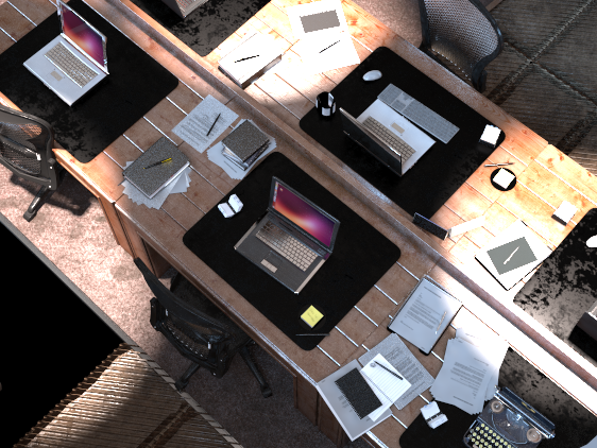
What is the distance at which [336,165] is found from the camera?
4624 mm

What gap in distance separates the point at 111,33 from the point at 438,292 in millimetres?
2245

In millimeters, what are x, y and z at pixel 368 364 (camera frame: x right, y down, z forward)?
(314, 634, 4274)

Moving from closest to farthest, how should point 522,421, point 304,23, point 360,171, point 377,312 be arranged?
point 522,421
point 377,312
point 360,171
point 304,23

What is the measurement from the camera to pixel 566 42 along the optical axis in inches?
234

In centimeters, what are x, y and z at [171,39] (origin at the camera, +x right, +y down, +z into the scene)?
(-67, -97, 495)

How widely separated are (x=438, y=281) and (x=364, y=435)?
2.61 ft

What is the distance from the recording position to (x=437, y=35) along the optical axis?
17.0 feet

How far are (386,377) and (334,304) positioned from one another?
1.37ft

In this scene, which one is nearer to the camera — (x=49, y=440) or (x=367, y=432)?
(x=367, y=432)

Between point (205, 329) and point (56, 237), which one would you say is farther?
point (56, 237)

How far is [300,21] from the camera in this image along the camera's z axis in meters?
5.10

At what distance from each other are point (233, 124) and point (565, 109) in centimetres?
217

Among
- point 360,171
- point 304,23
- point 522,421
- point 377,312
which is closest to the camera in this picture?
point 522,421

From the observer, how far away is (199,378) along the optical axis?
16.5ft

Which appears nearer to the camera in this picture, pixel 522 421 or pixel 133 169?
pixel 522 421

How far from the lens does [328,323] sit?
4365 mm

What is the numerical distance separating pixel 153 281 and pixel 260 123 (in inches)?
45.1

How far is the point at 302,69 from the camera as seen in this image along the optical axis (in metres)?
4.97

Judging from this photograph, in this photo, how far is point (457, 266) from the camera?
4.39 metres

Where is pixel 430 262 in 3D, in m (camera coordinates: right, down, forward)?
(0.63, 0.18, 4.50)

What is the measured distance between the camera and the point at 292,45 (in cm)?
505

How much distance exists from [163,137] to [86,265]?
1009 mm
